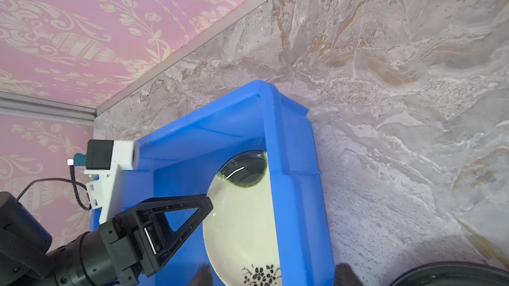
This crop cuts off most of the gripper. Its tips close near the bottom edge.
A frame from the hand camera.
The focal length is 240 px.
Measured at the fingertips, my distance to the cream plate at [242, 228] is 8.8 inches.
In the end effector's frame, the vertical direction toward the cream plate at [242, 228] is down.
